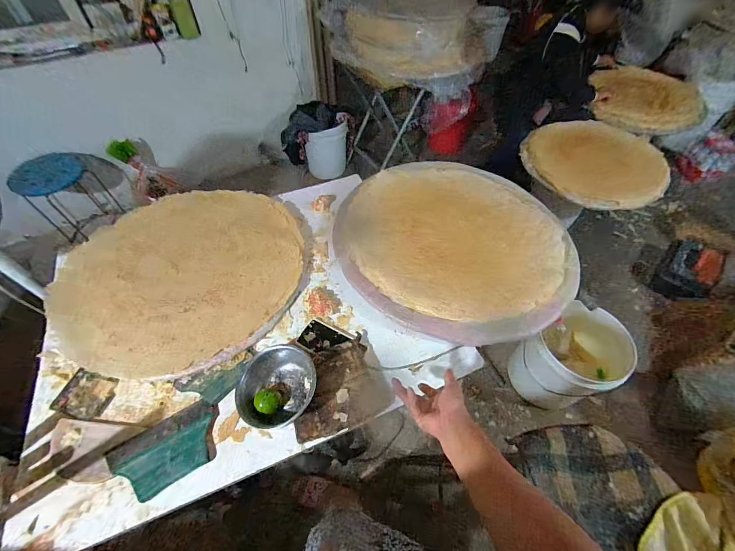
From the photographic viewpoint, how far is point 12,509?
22.80 inches

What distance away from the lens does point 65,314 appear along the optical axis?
80.6cm

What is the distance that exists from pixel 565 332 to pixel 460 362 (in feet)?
2.694

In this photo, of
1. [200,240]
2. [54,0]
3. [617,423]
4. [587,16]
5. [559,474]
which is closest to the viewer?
[559,474]

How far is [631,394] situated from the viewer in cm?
129.5

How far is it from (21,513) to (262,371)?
1.491 ft

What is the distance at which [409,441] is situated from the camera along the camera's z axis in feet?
4.067

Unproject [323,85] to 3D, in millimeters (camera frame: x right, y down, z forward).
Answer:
(-275, -1200, 2069)

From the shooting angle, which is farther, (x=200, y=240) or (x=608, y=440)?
(x=200, y=240)

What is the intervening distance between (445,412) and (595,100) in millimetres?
2290

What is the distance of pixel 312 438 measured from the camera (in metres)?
0.651

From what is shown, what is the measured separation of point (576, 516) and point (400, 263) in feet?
2.053

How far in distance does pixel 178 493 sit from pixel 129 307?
0.460m

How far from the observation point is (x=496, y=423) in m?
1.322

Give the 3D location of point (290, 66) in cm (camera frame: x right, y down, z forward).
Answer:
(-44.9, -121.2, 189.8)

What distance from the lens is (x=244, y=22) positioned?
170.8cm

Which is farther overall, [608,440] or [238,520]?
[238,520]

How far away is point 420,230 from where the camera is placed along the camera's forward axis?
955 mm

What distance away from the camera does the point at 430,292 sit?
82.9 centimetres

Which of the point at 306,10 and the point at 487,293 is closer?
the point at 487,293

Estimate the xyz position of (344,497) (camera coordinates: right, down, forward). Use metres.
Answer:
(-0.080, 0.784, 1.154)

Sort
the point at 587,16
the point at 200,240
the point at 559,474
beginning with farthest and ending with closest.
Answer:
the point at 587,16 → the point at 200,240 → the point at 559,474

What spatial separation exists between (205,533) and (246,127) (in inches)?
81.74
